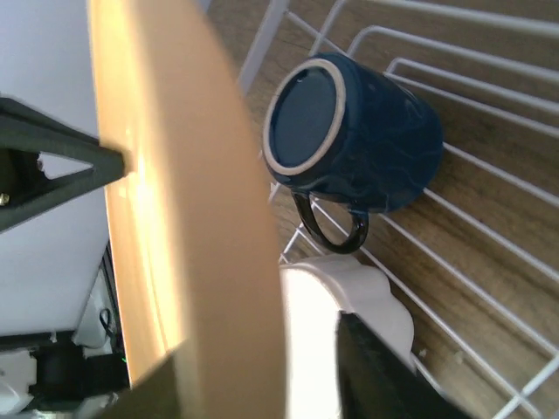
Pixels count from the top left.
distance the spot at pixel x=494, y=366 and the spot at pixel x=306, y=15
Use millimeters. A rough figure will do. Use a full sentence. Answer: The spot at pixel x=494, y=366 and the spot at pixel x=306, y=15 sit about 362 mm from each other.
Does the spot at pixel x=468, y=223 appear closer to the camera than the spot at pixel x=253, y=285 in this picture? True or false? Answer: false
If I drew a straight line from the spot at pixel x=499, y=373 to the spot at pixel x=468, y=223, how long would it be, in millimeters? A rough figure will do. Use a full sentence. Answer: The 3D distance between the spot at pixel x=499, y=373 and the spot at pixel x=468, y=223 comes to 89 mm.
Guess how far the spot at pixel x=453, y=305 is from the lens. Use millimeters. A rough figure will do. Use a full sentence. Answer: The range from the camera to the spot at pixel x=453, y=305 is 217 mm.
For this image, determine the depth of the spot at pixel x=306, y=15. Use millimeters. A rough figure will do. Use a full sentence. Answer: The spot at pixel x=306, y=15 sits 369 mm from the camera.
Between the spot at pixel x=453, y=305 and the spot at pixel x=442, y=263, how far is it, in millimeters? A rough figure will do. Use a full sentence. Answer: As the crow flies, the spot at pixel x=442, y=263 to the spot at pixel x=453, y=305 is 27 mm.
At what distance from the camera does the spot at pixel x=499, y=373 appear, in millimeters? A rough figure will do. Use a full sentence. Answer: Measured from the camera, the spot at pixel x=499, y=373 is 193 mm away.
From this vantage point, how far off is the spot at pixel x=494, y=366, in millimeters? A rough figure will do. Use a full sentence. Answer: The spot at pixel x=494, y=366 has a depth from the camera of 195 mm.
